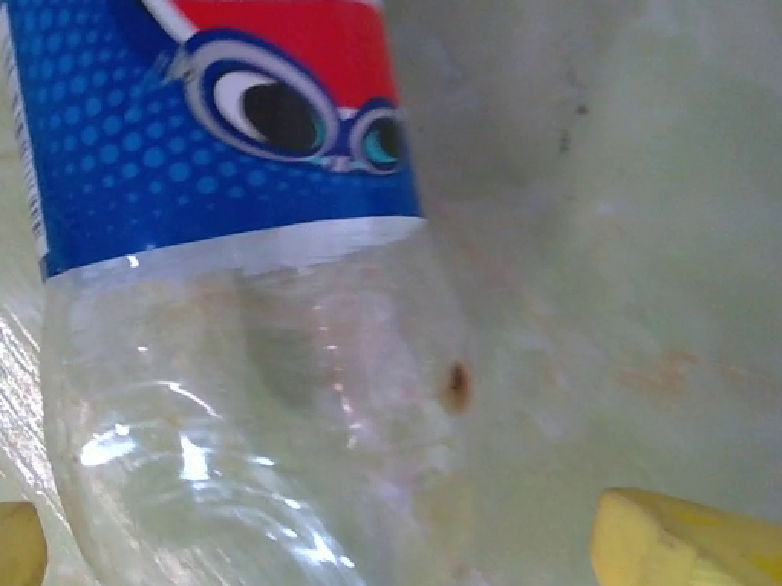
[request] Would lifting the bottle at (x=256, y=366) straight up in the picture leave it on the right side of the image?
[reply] no
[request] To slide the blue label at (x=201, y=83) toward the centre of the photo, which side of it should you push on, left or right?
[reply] left
